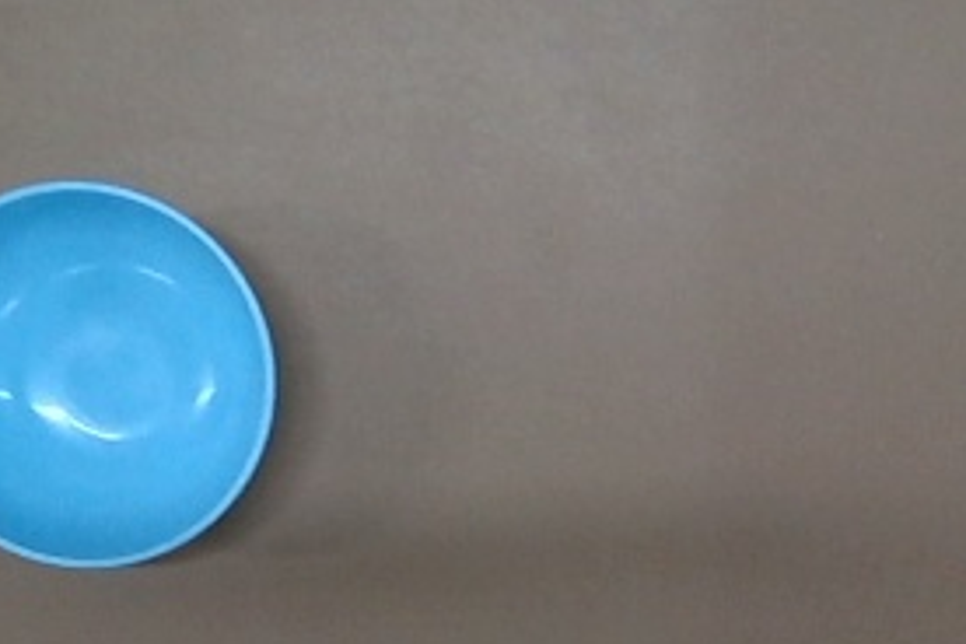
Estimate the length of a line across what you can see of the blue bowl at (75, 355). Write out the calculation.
Actual size ≈ 13.4 cm
Opposite edges: (82, 183), (82, 565)
Apparent size = 565 - 183 = 382 px
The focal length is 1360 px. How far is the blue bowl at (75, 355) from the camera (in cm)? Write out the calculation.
Distance = focal length * actual size / apparent size = 1360 * 13.4 / 382 = 47.7 cm
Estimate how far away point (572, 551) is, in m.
0.534
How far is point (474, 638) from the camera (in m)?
0.539
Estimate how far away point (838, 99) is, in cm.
51.0
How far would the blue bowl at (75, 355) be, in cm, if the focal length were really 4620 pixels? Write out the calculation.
Distance = focal length * actual size / apparent size = 4620 * 13.4 / 382 = 162.1 cm
